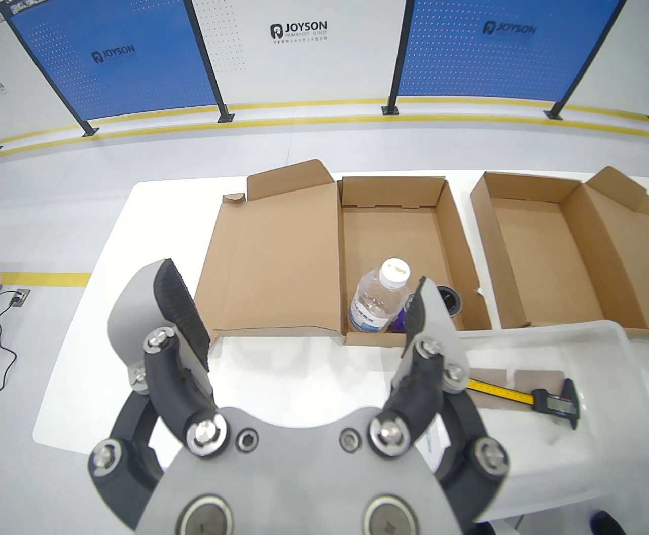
### Which one is closer to the lens, the point at (x=564, y=352) or the point at (x=340, y=135), in this image?
1) the point at (x=340, y=135)
2) the point at (x=564, y=352)
2

### please estimate depth for the point at (x=395, y=110)
1) 3.50 meters
2) 2.08 meters
3) 0.73 meters
4) 1.24 meters
2

### What's the depth of the point at (x=562, y=370) in this frame?
1) 0.21 meters
2) 0.36 meters
2

### Distance of the point at (x=156, y=125) from camera < 1 meter?
1) No
2) Yes
1

